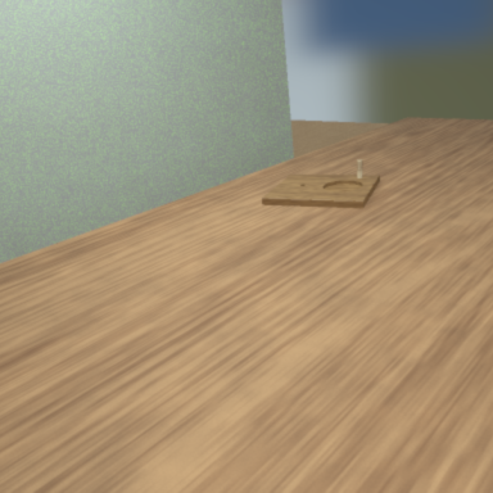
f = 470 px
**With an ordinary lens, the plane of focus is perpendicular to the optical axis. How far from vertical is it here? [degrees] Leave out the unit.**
23

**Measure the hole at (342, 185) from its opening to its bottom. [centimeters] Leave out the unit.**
0.5

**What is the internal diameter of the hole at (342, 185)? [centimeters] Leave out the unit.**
4.9

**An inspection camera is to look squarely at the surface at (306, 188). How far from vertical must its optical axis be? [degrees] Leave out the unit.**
0

